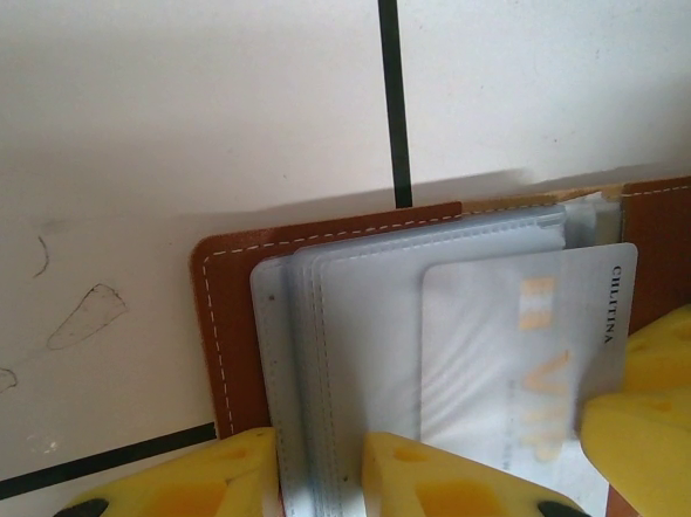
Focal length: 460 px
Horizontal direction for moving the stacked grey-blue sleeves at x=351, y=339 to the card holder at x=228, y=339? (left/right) Left.
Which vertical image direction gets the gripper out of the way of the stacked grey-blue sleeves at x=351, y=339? Down.
